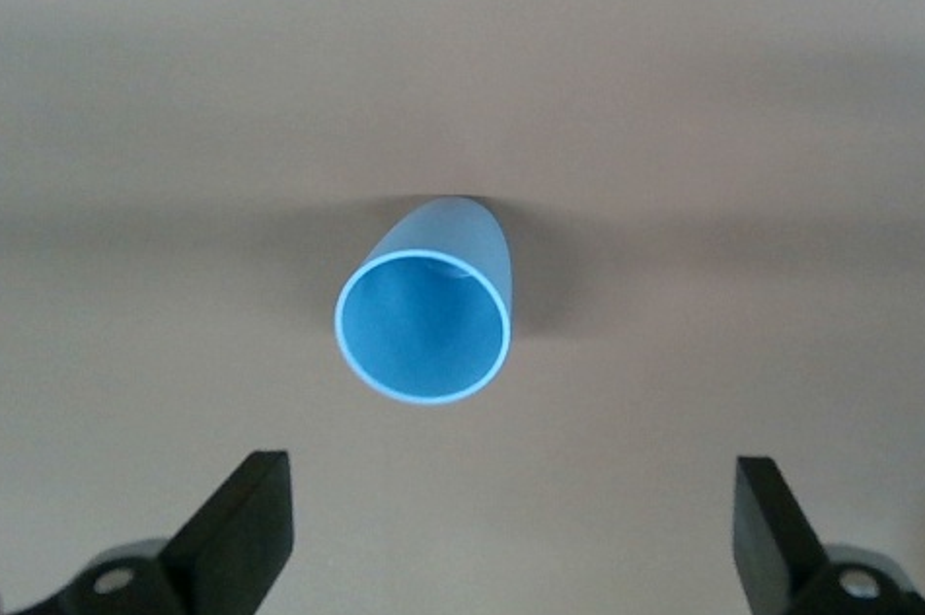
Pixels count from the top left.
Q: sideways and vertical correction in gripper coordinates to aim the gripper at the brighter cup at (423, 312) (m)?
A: left 0.065 m, down 0.028 m
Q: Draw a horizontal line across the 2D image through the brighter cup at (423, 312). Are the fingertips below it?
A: yes
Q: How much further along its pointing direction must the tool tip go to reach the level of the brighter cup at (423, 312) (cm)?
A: approx. 23.9 cm
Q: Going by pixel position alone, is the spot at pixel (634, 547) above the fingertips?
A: no
